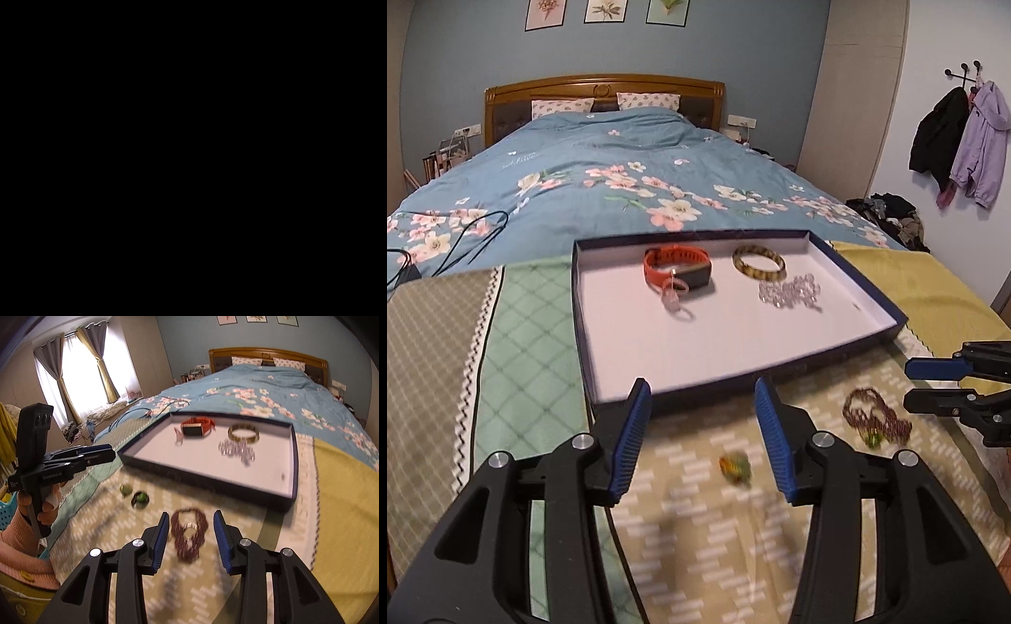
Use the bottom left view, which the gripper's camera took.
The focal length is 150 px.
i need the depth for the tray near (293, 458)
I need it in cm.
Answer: It's 17.4 cm away.
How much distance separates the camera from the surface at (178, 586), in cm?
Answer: 11.6 cm, roughly.
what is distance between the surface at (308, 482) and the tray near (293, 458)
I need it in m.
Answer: Around 0.043 m, point to point.
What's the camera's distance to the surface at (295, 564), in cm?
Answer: It's 5.2 cm away.
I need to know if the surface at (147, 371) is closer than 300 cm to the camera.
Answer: yep
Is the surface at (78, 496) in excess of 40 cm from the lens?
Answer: nope
